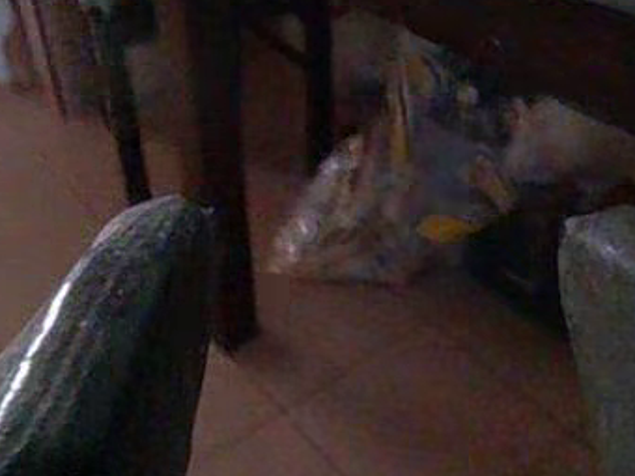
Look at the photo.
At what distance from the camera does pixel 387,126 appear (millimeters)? ~1090 mm.
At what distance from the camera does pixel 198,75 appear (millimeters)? ~824 mm.
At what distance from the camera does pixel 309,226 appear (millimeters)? ~1219 mm.
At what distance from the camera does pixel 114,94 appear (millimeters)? ~1154 mm.
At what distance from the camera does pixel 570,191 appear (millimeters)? ~1087 mm.
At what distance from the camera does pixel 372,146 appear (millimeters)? ~1151 mm.
